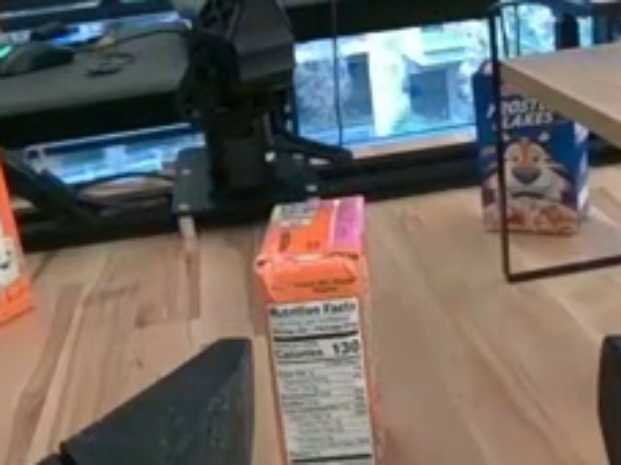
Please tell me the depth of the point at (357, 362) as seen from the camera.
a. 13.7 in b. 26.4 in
a. 13.7 in
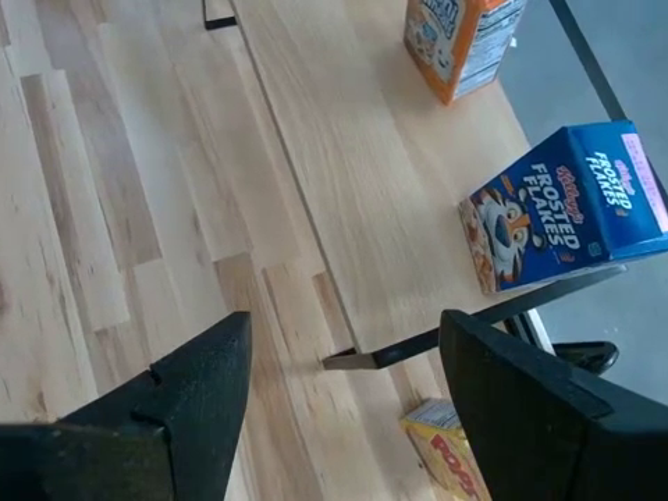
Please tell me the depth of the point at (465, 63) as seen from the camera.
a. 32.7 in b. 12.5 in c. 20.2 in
b. 12.5 in
